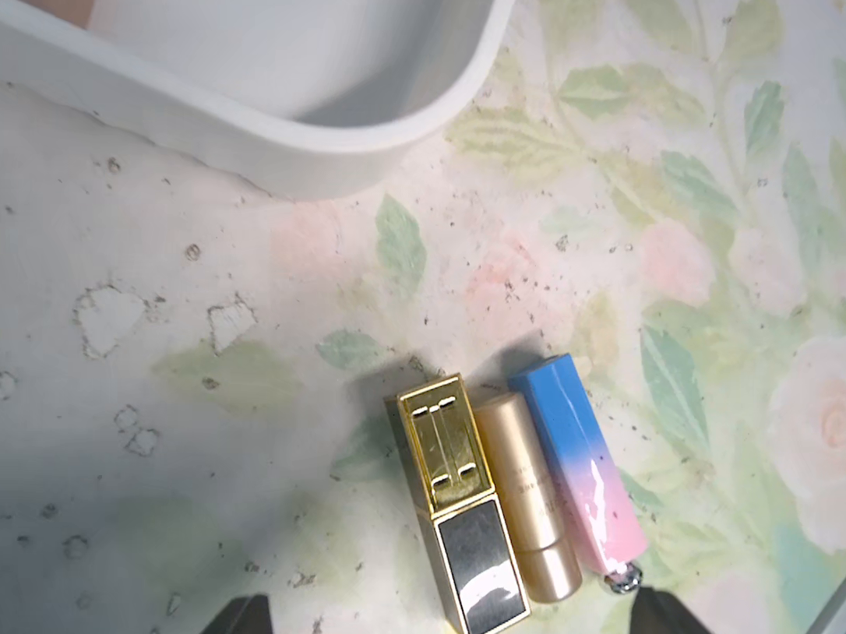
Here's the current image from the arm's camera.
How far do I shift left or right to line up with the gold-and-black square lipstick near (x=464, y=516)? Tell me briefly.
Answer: 0.2 inches to the right.
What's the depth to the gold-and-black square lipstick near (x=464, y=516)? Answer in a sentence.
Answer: I'd say 6.4 inches.
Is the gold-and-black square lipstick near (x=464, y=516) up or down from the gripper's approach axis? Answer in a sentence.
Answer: It's down.
